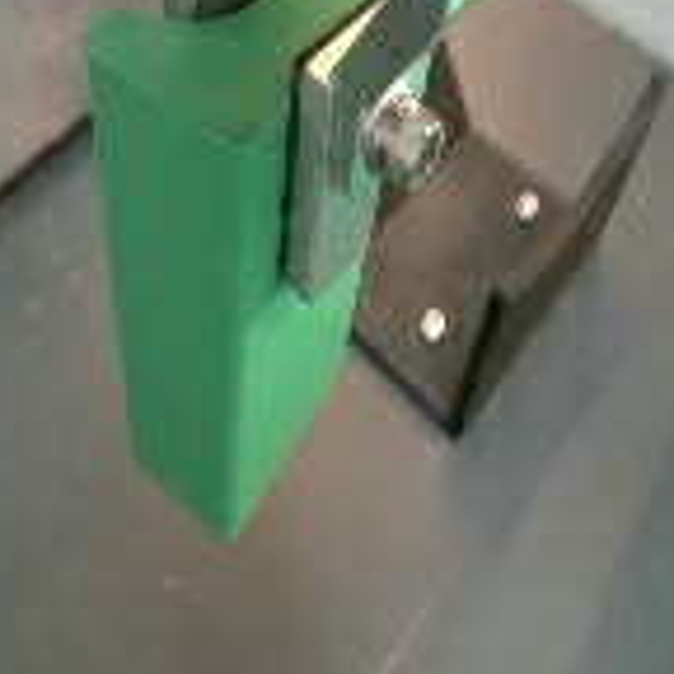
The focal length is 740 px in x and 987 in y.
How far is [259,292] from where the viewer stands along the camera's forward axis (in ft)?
0.471

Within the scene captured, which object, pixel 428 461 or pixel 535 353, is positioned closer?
pixel 428 461

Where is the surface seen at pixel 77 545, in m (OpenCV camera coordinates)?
(-0.103, 0.063, 0.281)

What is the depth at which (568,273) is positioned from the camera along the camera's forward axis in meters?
0.349

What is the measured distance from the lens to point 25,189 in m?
0.360

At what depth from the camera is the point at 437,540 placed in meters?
0.301

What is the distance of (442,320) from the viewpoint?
333 mm

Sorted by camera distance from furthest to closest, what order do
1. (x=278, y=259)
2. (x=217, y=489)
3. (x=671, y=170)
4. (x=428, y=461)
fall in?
1. (x=671, y=170)
2. (x=428, y=461)
3. (x=217, y=489)
4. (x=278, y=259)

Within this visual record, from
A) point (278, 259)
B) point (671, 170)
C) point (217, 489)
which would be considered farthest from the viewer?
point (671, 170)

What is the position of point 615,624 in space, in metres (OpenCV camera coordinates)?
(0.104, 0.082, 0.295)

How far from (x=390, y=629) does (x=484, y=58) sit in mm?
262

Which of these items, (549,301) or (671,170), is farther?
(671,170)

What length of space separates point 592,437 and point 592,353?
0.034 metres

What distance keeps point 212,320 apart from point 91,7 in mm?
285

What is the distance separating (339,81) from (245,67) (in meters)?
0.019

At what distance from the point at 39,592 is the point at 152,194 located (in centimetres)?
18.5

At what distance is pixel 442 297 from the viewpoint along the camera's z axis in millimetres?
347

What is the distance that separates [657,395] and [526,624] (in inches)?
4.21

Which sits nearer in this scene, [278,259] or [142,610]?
[278,259]

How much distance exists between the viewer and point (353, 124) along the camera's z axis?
12.0 centimetres

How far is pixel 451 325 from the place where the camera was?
1.115ft

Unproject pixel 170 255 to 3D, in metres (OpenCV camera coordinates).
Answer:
(-0.033, -0.012, 0.141)

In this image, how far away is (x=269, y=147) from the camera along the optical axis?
0.403 ft
